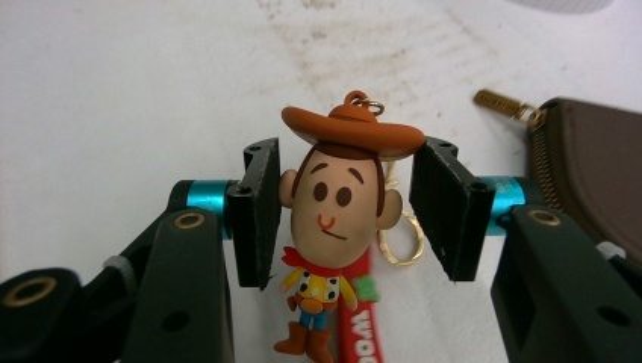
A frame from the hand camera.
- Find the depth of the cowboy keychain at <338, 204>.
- 3.4 inches
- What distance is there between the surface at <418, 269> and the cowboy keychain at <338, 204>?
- 2.6 inches
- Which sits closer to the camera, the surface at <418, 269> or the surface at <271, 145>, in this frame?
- the surface at <271, 145>
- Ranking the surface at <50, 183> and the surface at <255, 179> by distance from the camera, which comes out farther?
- the surface at <50, 183>
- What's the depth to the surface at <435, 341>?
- 4.8 inches
